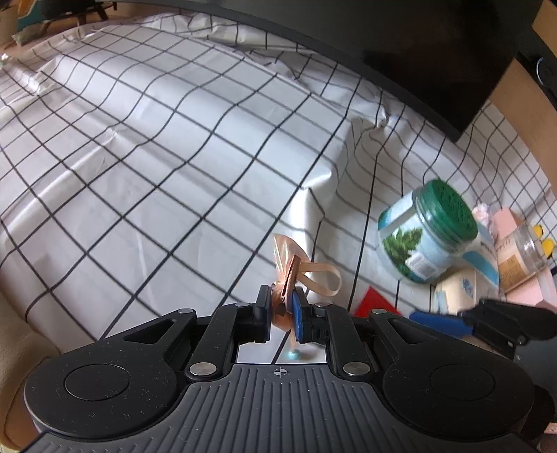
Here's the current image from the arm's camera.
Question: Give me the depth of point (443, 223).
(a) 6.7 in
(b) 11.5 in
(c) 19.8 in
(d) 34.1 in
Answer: (a)

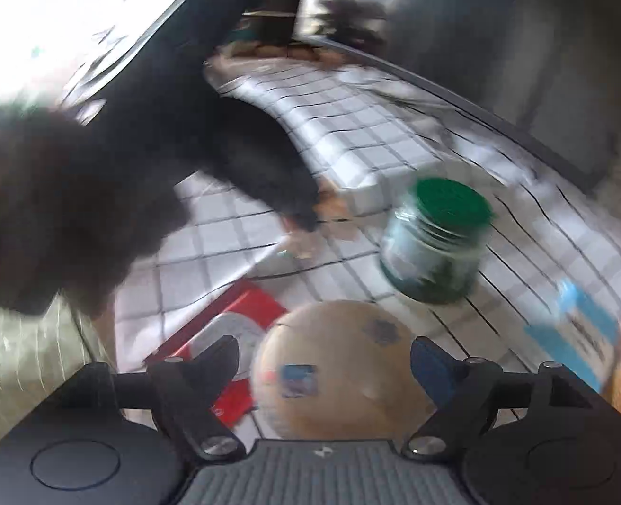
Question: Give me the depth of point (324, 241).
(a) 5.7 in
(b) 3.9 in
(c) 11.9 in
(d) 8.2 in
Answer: (c)

